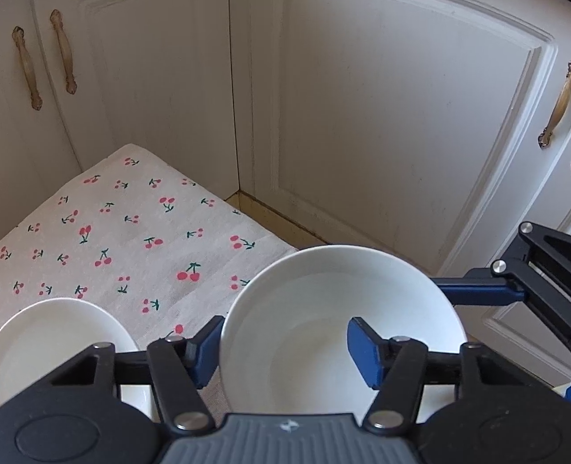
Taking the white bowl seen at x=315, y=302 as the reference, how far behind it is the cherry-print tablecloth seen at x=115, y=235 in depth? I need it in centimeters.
7.1 cm
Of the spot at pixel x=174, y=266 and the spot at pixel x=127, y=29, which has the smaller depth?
the spot at pixel x=174, y=266
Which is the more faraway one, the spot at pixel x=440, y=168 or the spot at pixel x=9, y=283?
the spot at pixel x=440, y=168
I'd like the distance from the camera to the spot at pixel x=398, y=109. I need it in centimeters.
49.2 cm
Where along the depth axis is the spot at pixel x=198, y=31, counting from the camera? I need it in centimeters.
54.1 cm
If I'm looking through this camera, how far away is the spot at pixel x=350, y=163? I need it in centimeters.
63.3 cm
